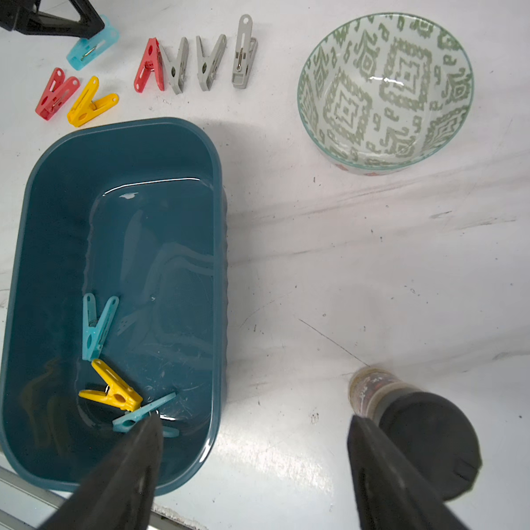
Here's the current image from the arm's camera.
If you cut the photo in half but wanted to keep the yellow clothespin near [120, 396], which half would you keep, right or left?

left

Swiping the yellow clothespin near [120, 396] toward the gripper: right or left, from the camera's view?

right

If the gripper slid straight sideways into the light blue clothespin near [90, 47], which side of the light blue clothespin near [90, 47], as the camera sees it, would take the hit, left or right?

right

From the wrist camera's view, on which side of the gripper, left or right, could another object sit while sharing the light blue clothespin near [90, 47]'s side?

left

